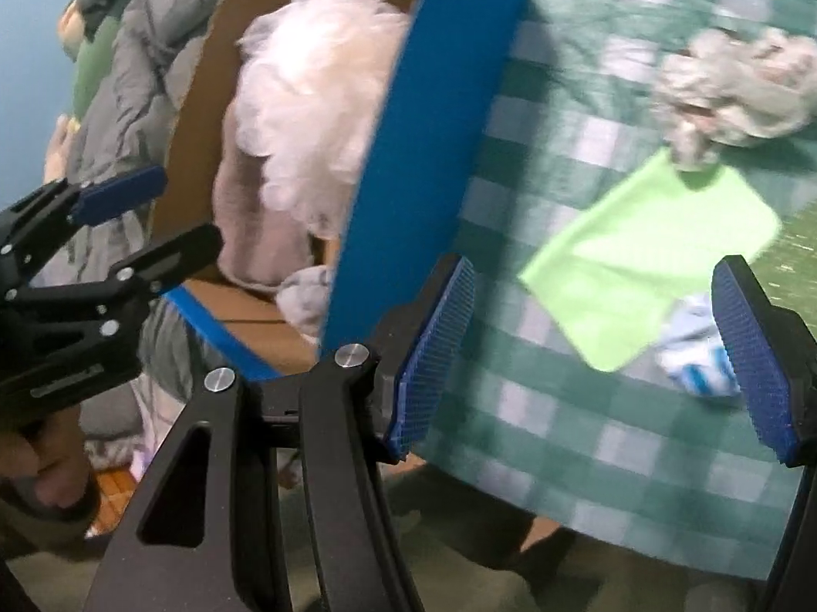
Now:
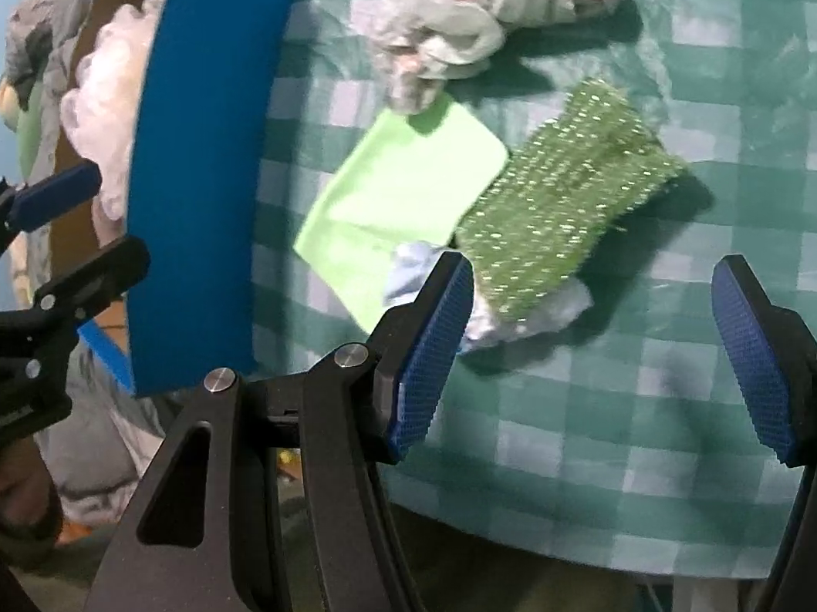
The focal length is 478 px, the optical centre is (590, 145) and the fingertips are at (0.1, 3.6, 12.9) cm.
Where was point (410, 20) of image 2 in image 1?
[720, 87]
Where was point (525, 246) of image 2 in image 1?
[811, 304]
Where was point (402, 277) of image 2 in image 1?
[692, 324]
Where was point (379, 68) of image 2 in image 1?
[662, 120]
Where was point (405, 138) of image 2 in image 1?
[672, 190]
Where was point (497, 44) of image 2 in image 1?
[798, 128]
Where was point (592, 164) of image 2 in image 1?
out of view
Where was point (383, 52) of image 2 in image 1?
[668, 106]
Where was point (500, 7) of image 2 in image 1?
[801, 94]
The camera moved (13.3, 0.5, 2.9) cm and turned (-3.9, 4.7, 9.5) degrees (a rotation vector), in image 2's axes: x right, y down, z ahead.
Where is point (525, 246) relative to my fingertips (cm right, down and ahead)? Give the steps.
Match in image 1: (811, 304)
Lens distortion: too large to triangulate
Depth ≈ 19.9 cm
Right of the camera = (x − centre x) × depth / focal length = (525 − 590) × 19.9 / 478 = -2.7 cm
Down from the camera = (y − centre y) × depth / focal length = (246 − 145) × 19.9 / 478 = 4.2 cm
Offset = (right, down, depth) − fingertips = (-2.7, 4.2, 19.9) − (0.1, 3.6, 12.9) = (-2.8, 0.6, 7.0) cm
Would the fingertips close on that exact spot? no
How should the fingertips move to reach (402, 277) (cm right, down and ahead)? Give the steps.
Match in image 1: (692, 324)
Lens distortion: too large to triangulate
Depth ≈ 20.6 cm
Right of the camera ≈ -8.8 cm
Down from the camera ≈ 6.2 cm
Offset = (right, down, depth) − fingertips = (-8.8, 6.2, 20.6) − (0.1, 3.6, 12.9) = (-8.9, 2.6, 7.7) cm
Would the fingertips close on that exact spot? no
